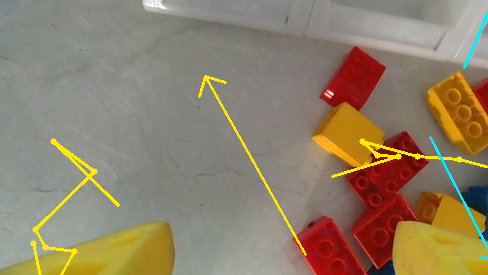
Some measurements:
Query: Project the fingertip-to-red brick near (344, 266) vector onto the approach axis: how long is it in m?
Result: 0.108
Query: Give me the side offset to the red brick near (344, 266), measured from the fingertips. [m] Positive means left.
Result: -0.045
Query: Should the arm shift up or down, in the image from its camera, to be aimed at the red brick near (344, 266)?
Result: down
